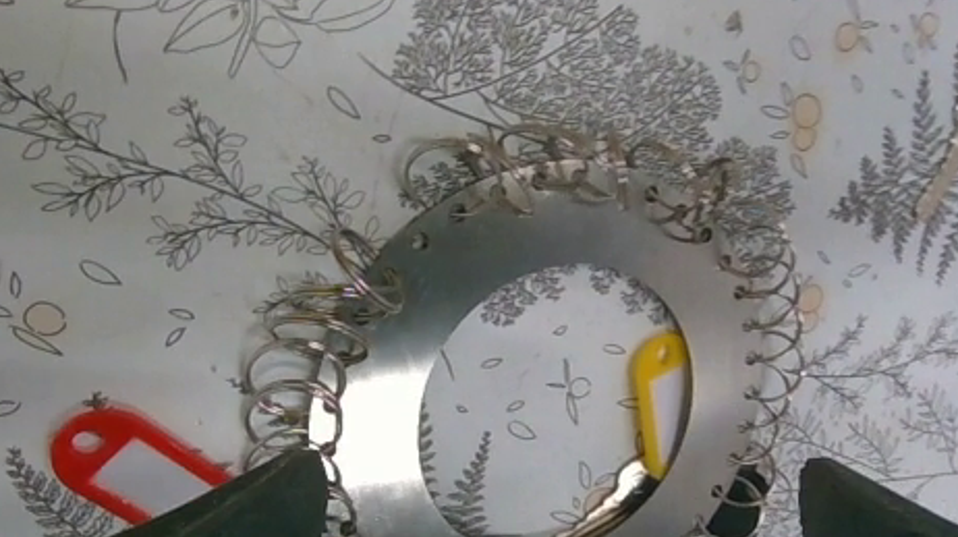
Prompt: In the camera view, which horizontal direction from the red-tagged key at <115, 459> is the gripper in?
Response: Right

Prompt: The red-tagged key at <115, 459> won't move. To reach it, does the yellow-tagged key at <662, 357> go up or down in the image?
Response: Down

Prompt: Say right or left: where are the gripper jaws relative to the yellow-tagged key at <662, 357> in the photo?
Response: Left

